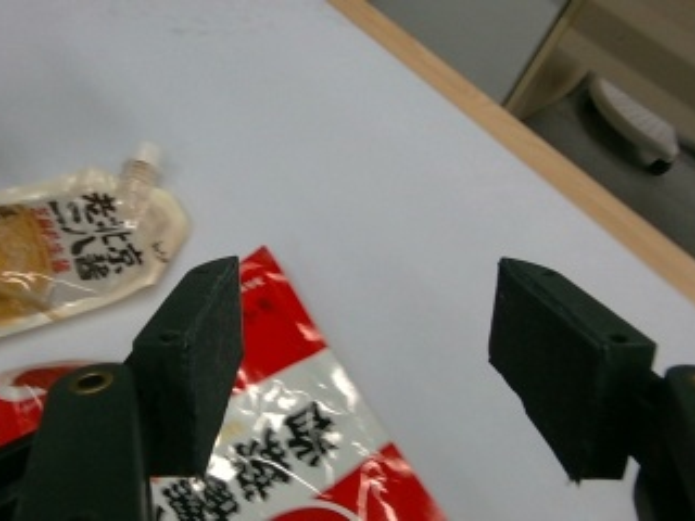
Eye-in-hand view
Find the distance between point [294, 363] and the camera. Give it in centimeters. 24.0
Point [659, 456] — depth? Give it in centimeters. 6.7
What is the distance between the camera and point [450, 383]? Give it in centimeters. 27.4
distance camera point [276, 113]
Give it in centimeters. 37.2
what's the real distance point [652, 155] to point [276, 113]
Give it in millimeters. 1781
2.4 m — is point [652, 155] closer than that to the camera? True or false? true
